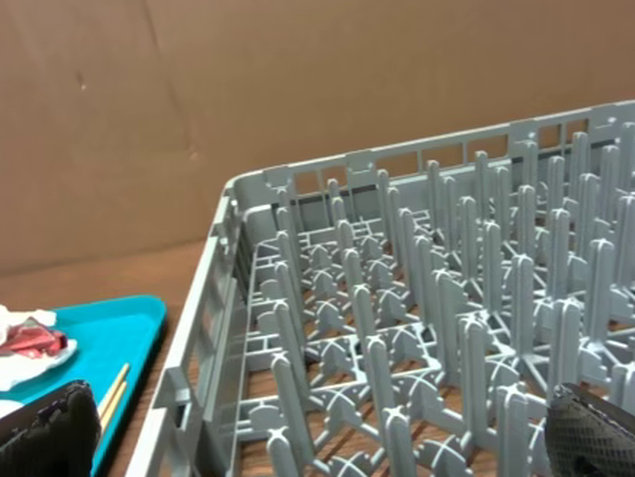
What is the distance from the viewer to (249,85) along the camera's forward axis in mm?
556

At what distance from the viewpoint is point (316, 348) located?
1.243 ft

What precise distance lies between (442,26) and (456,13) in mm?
20

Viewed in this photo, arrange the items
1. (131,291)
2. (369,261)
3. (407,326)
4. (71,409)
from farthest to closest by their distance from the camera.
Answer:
(131,291)
(369,261)
(407,326)
(71,409)

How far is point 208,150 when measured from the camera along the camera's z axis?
0.592 m

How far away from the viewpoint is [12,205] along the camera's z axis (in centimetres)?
62.4

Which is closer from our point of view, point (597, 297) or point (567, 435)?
point (567, 435)

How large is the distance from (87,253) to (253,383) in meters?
0.409

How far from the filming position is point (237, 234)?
1.513 feet

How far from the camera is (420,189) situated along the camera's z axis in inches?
19.91

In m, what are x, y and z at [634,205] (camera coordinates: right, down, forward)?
(0.238, -0.025, 0.350)

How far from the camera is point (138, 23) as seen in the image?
525 mm

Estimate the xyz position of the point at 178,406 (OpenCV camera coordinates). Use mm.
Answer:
(-71, 85, 239)

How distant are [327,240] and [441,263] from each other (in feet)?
0.475

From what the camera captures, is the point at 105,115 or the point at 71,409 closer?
the point at 71,409

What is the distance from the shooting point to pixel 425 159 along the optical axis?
0.546 meters

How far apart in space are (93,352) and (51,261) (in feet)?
0.917

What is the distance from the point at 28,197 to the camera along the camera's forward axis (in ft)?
2.030

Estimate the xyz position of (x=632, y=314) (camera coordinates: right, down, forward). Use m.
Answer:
(0.230, 0.056, 0.341)

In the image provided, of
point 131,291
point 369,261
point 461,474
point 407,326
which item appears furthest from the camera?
point 131,291

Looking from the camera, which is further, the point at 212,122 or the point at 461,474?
the point at 212,122

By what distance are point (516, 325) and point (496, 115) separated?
344mm

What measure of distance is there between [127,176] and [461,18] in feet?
1.471
